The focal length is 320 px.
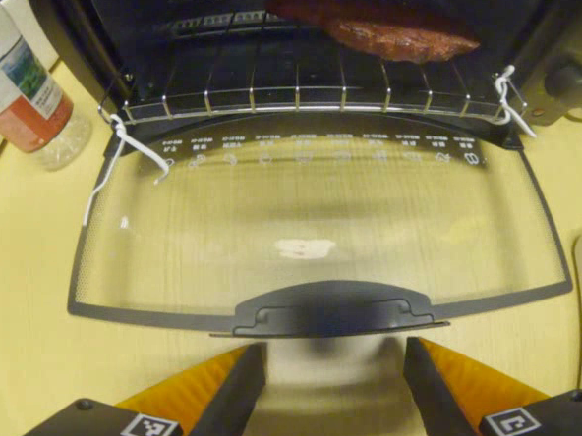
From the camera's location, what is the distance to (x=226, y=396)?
9.7cm

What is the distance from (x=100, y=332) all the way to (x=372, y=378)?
0.521ft

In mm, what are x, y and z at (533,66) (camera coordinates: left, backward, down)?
(-141, -124, -104)

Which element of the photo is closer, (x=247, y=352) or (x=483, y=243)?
(x=247, y=352)

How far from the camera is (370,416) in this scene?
13.0 cm

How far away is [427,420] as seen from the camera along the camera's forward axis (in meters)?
0.09

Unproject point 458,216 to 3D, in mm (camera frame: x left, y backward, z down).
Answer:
(-101, -170, -1)

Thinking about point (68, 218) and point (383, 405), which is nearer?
point (383, 405)

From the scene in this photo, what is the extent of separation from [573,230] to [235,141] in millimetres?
253

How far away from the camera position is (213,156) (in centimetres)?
19.4

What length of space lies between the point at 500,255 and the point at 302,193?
0.13m

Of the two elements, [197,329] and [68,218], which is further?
[68,218]

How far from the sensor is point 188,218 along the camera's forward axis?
0.18 meters

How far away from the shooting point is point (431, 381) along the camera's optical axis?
0.10 m

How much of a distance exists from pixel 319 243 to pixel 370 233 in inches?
1.14

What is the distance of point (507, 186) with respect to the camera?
0.18 meters

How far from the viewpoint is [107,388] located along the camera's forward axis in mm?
140
